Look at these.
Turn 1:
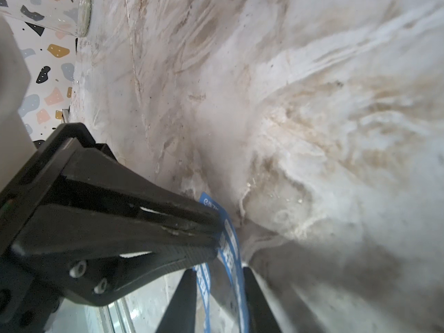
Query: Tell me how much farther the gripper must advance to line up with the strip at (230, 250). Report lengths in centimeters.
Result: 1.9
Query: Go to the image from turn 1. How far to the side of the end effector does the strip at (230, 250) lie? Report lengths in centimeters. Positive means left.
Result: -0.5
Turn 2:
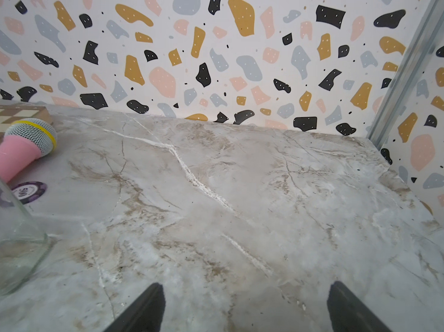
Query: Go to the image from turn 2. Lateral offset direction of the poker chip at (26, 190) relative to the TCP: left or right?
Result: left
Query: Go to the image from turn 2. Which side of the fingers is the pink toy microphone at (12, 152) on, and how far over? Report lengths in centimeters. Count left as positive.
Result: 30.0
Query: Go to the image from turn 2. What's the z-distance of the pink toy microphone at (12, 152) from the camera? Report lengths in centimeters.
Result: 25.5
